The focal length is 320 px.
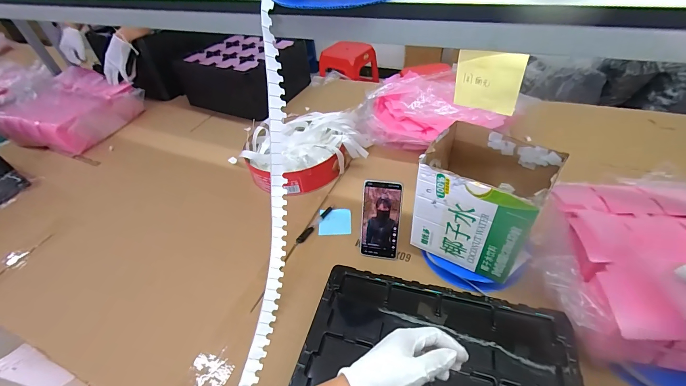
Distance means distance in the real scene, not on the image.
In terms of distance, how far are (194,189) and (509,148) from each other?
1.16 m

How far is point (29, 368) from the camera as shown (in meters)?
1.05

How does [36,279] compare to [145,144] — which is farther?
[145,144]

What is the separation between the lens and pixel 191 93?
125.1 cm

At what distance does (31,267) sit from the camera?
763mm

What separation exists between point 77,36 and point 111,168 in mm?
591

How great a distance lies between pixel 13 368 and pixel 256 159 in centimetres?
104.6

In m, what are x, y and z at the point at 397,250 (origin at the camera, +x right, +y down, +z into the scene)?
(0.117, 0.125, 0.684)

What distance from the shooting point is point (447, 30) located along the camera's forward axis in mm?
2360

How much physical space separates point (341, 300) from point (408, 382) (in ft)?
0.75

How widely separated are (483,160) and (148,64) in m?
1.22

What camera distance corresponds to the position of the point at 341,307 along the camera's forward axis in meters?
0.53

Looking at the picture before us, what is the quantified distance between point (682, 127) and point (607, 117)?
17.2cm

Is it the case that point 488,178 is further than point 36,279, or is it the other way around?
point 36,279

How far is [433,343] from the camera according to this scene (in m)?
0.36

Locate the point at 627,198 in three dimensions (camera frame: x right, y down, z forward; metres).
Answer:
(0.496, 0.009, 0.554)

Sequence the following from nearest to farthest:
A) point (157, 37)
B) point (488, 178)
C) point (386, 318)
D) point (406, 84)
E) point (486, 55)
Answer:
point (486, 55)
point (386, 318)
point (488, 178)
point (406, 84)
point (157, 37)

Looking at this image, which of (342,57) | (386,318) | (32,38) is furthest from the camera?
(342,57)

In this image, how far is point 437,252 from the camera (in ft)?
2.02

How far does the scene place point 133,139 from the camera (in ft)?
3.53

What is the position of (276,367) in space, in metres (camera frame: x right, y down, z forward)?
(-0.114, 0.298, 0.542)

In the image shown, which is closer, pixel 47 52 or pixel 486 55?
pixel 486 55

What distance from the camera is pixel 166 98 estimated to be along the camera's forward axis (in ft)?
4.25
